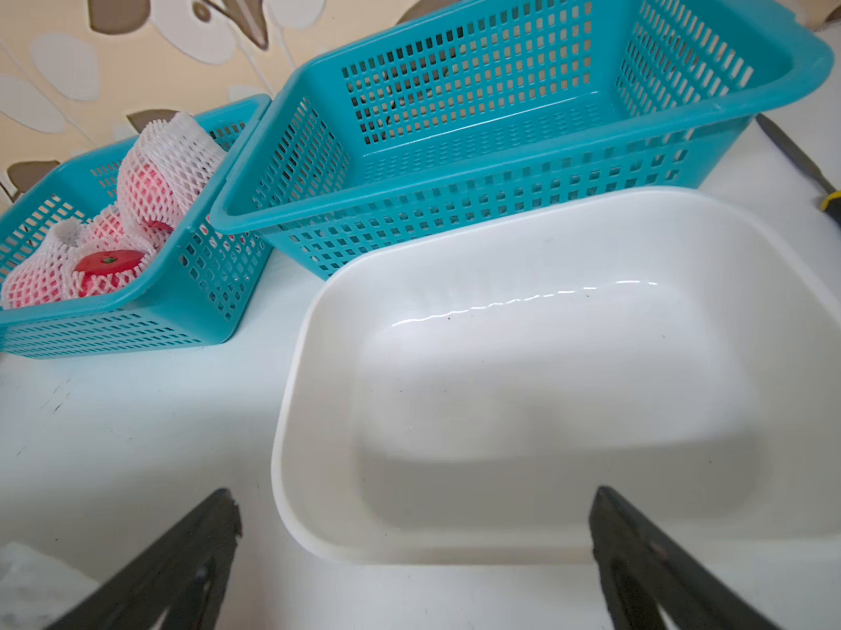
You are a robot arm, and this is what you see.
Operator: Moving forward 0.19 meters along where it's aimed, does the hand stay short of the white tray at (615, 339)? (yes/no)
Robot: No.
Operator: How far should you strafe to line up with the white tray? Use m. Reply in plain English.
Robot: 0.126 meters right, more or less.
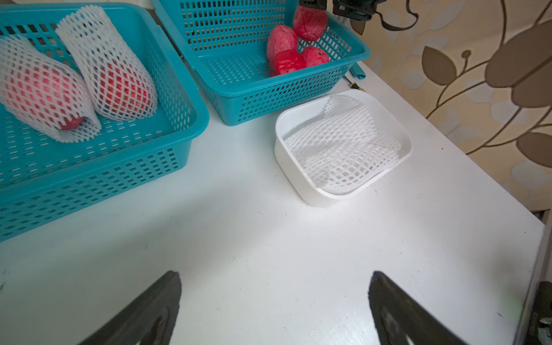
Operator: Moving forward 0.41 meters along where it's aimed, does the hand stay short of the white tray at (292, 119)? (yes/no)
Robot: No.
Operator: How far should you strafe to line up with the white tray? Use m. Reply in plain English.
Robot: 0.030 meters right, more or less.
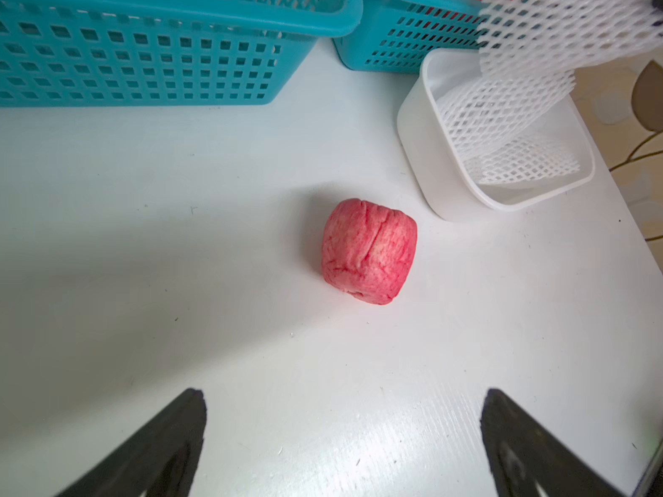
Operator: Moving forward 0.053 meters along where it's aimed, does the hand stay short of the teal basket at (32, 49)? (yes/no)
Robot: Yes.
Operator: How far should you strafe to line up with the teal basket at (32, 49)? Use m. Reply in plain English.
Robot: 0.150 meters left, more or less.
